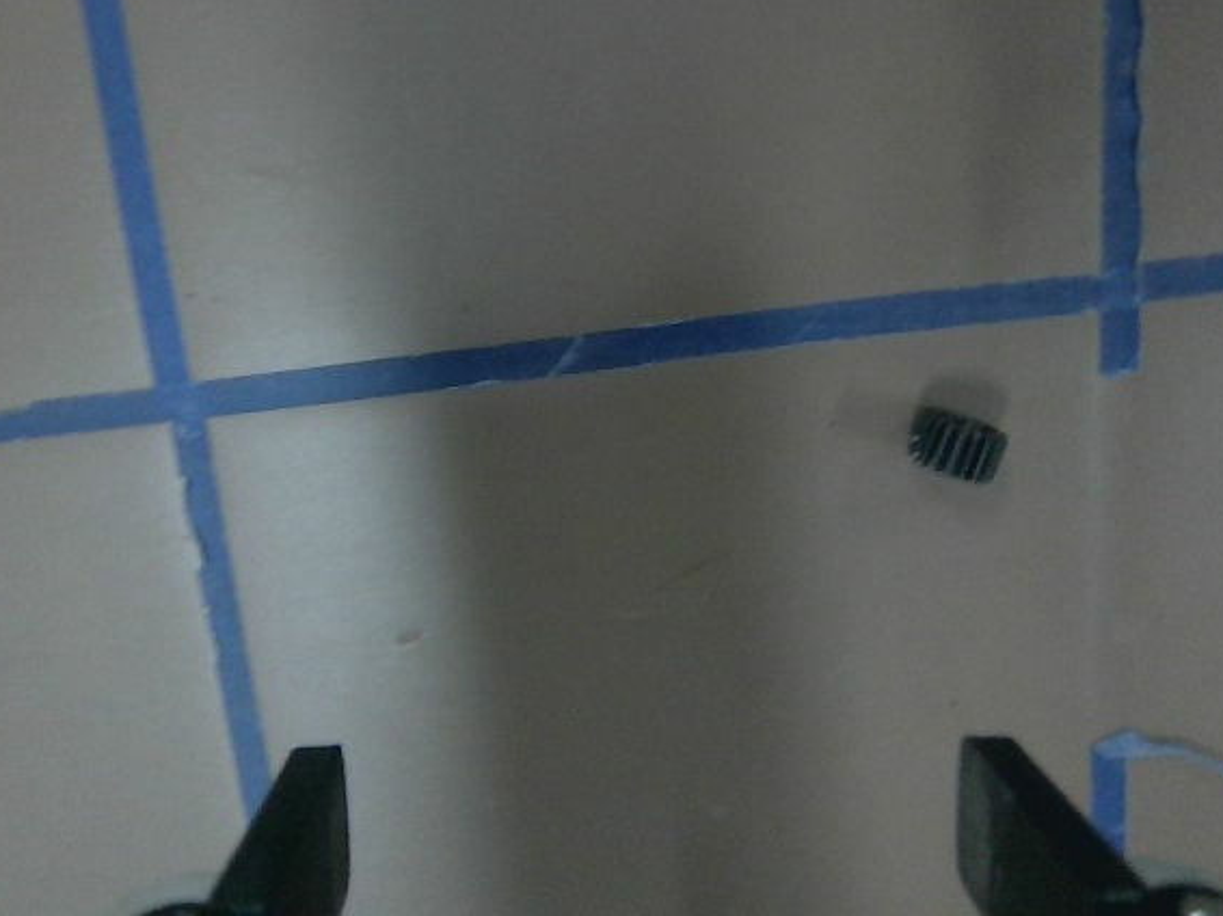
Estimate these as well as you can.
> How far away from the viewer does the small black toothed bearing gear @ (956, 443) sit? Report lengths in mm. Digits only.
254
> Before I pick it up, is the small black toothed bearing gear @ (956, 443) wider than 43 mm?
No
